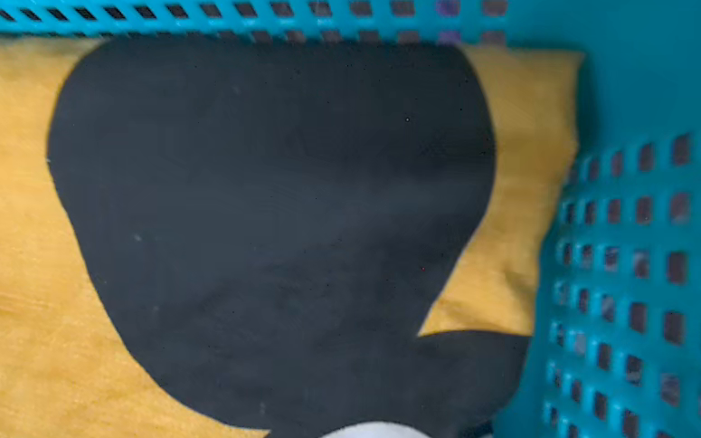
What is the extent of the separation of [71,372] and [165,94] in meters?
0.10

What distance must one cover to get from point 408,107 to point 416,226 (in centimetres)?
3.0

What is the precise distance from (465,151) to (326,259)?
48mm

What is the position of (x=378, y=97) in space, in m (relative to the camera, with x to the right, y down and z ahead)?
(0.006, -0.031, 0.168)

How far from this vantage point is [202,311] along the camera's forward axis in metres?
0.20

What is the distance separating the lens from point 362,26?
0.547 ft

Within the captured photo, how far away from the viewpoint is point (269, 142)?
177mm

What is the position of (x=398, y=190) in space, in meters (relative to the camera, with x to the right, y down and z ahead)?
(0.012, -0.008, 0.170)

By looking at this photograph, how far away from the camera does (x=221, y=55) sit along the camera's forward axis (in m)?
0.18

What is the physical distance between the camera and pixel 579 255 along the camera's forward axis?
0.16 meters

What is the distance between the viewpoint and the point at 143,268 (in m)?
0.20

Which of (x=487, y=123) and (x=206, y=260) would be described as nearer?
(x=487, y=123)

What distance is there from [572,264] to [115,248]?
140 mm

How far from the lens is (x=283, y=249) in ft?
0.60

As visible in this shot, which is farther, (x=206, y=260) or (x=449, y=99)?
(x=206, y=260)

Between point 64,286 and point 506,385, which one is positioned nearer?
point 506,385

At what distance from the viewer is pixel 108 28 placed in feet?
0.60

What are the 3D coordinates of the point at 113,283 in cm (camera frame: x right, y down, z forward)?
(-8.4, 2.1, 20.4)

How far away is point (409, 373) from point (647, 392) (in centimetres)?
6.2

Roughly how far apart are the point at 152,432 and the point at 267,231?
8.1 cm

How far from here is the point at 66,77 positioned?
18.3 cm
